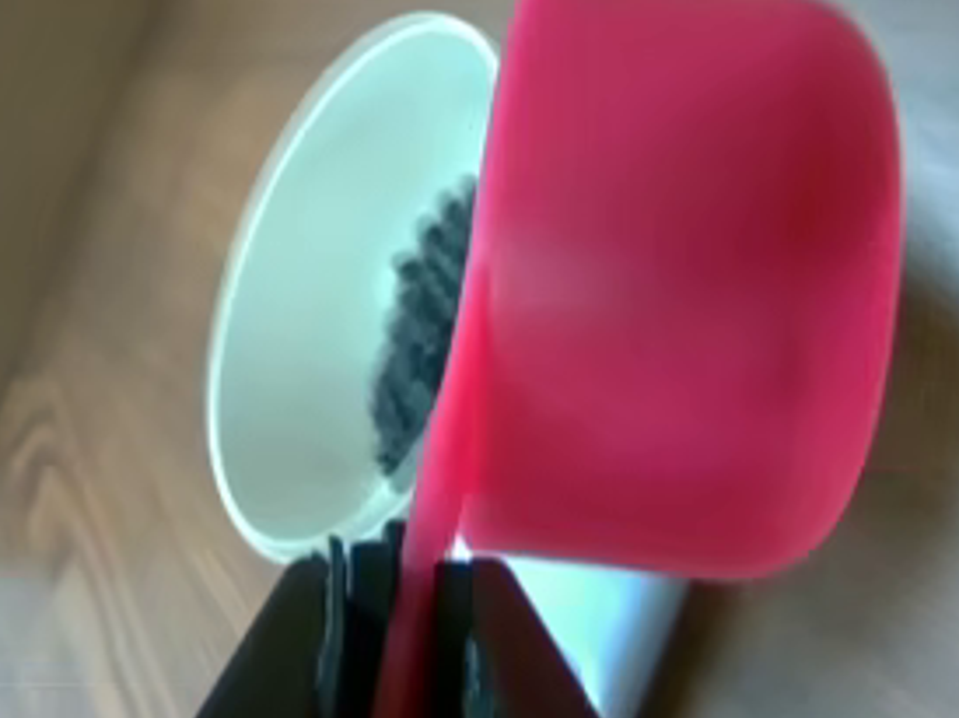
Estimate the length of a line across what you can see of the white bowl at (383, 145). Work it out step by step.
True size ≈ 17.1 cm
Edges: (276, 559), (396, 19)
Size in the image = √((396 - 276)² + (559 - 19)²) = 553 px
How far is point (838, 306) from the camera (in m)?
0.125
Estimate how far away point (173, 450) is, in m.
0.688
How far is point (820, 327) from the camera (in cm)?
12.5
